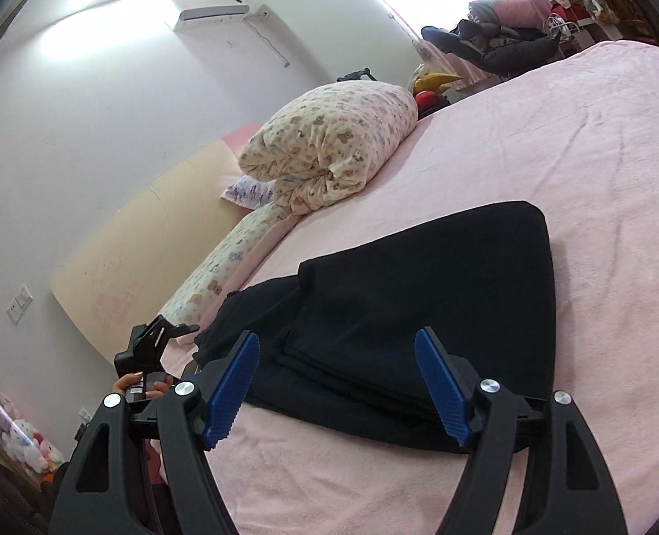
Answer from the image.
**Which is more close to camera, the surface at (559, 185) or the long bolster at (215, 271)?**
The surface at (559, 185)

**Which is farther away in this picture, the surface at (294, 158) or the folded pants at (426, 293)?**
The surface at (294, 158)

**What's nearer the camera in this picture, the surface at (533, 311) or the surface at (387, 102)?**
The surface at (533, 311)

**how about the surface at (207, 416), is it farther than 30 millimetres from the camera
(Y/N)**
Y

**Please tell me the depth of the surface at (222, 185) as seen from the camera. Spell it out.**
One thousand two hundred fifty-one millimetres

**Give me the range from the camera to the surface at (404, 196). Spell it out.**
Five hundred twenty-three millimetres

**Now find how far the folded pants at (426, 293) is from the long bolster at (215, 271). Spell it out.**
Six hundred seventy-nine millimetres

